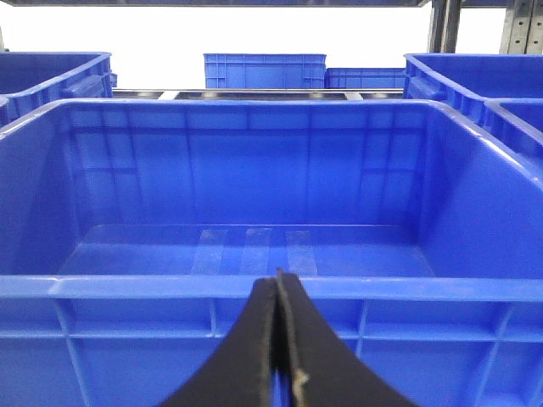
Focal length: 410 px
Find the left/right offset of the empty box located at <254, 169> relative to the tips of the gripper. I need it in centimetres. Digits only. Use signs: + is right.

-1.8

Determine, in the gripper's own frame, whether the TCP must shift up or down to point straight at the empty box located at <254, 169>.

down

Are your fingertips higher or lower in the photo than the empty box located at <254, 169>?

lower

